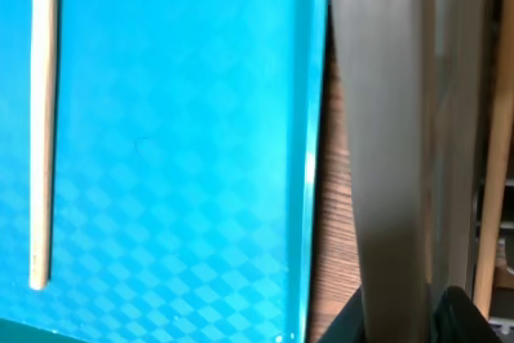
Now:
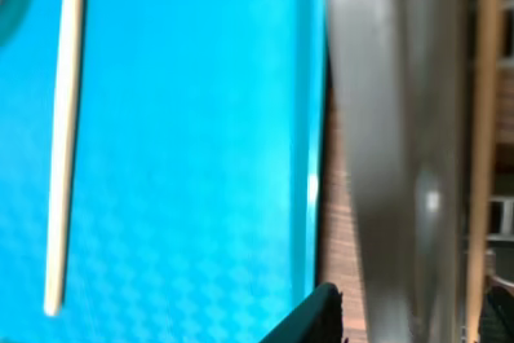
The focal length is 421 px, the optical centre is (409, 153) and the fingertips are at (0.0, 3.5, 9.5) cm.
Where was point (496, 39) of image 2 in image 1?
out of view
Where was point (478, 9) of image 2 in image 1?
out of view
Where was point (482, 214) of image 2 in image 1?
[497, 200]
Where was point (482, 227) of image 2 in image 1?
[496, 214]
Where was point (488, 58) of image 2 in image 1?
out of view
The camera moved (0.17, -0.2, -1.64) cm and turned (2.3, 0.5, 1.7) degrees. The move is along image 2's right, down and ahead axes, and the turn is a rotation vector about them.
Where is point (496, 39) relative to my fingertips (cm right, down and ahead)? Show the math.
In image 1: out of view, so can't triangulate
Depth: about 13.4 cm
Right of the camera = (x - centre x) * depth / focal length = (496 - 409) * 13.4 / 421 = 2.8 cm
Down from the camera = (y - centre y) * depth / focal length = (39 - 153) * 13.4 / 421 = -3.6 cm
From the fingertips = (right, down, depth) - fingertips = (2.8, -3.6, 13.4) - (0.0, 3.5, 9.5) = (2.8, -7.1, 3.9) cm
Is that point where the fingertips would close? no
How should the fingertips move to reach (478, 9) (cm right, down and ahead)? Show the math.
In image 1: out of view, so can't triangulate
Depth: about 13.1 cm
Right of the camera = (x - centre x) * depth / focal length = (478 - 409) * 13.1 / 421 = 2.1 cm
Down from the camera = (y - centre y) * depth / focal length = (9 - 153) * 13.1 / 421 = -4.5 cm
From the fingertips = (right, down, depth) - fingertips = (2.1, -4.5, 13.1) - (0.0, 3.5, 9.5) = (2.1, -8.0, 3.6) cm
Is that point where the fingertips would close? no
